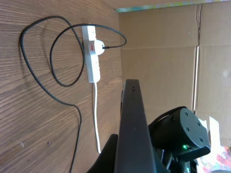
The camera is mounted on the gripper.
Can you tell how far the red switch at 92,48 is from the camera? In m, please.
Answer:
About 0.526 m
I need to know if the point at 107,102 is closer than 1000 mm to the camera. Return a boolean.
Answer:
True
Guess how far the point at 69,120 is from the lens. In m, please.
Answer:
About 0.472 m
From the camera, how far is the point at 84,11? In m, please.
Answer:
About 0.547 m
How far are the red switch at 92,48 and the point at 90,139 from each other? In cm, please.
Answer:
About 34.1 cm
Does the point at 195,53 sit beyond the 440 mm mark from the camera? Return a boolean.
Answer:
True
